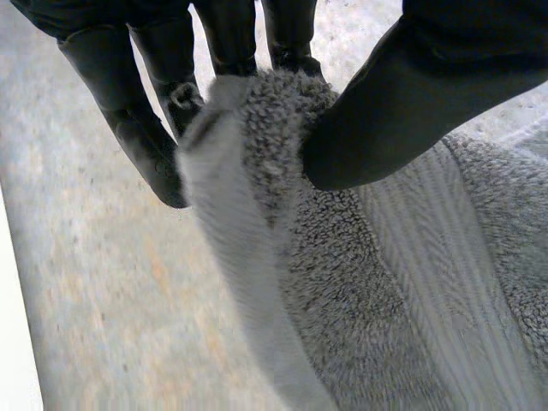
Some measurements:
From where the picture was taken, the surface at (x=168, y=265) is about 58.6 centimetres away.
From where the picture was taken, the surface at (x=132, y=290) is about 57.0 centimetres away.
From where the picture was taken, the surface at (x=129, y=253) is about 59.3 centimetres away.
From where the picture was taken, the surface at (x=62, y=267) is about 58.2 centimetres away.
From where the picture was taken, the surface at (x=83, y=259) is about 58.8 centimetres away.
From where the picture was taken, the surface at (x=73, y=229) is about 60.7 centimetres away.
